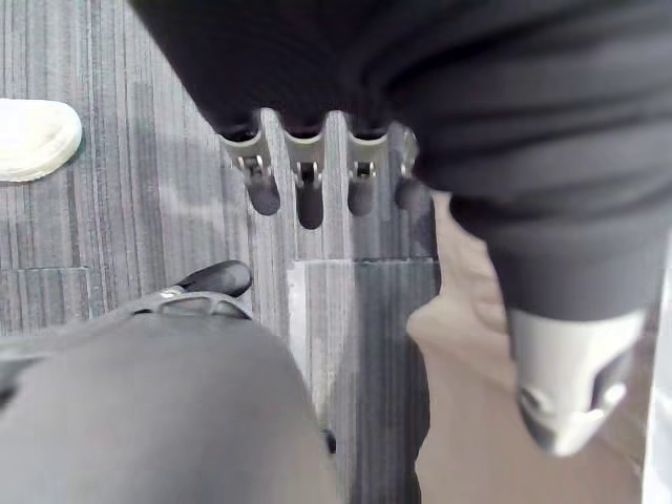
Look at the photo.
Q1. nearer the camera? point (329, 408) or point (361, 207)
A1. point (361, 207)

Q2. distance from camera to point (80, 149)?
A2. approx. 49.7 centimeters

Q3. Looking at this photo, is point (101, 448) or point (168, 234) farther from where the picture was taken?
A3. point (168, 234)

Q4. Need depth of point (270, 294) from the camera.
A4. approx. 57.6 centimeters

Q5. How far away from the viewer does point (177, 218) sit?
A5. approx. 53.4 centimeters

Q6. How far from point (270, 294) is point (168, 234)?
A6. approx. 19.5 centimeters

